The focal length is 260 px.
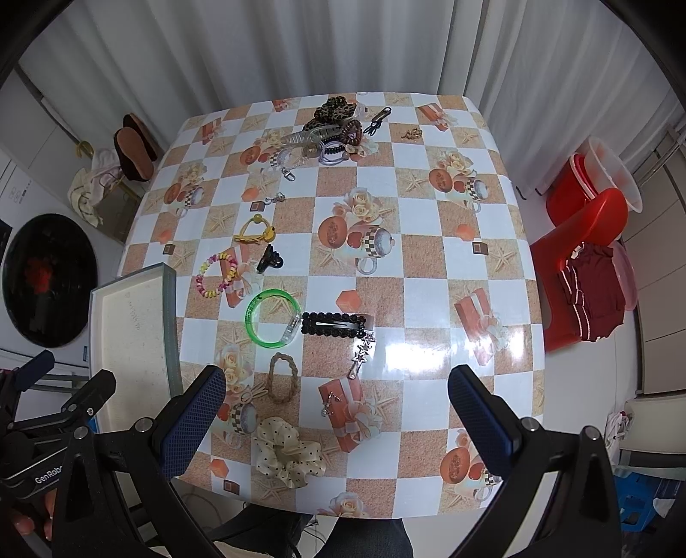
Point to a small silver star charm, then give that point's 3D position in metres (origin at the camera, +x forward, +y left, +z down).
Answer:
(362, 354), at (0.317, -0.033, 0.076)

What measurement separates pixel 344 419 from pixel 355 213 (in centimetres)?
28.1

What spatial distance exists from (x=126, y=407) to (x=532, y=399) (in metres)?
0.62

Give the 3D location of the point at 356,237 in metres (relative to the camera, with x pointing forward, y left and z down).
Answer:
(0.363, -0.028, -0.077)

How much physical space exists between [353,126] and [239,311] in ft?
1.21

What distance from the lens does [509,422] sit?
0.207ft

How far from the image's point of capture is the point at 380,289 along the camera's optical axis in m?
0.34

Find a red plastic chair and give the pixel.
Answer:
[597,219]

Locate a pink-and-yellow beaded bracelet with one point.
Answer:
[217, 275]

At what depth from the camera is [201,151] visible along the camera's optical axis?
456 millimetres

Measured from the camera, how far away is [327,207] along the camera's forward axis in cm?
38.2

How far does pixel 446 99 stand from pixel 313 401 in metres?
0.65

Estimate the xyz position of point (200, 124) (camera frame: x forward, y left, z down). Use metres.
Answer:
(0.493, 0.337, -0.417)

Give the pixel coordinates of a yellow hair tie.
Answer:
[255, 230]

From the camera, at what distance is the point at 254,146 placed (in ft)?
1.45

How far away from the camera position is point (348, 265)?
352mm

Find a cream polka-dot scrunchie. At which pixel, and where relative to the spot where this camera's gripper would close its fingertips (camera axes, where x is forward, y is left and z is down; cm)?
[287, 457], offset (13.5, 5.8, 15.7)

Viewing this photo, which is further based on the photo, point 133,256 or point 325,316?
point 133,256

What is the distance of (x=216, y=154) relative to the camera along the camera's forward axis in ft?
1.47

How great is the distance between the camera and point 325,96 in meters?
0.48

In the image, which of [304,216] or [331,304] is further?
[304,216]

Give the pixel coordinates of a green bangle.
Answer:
[271,316]
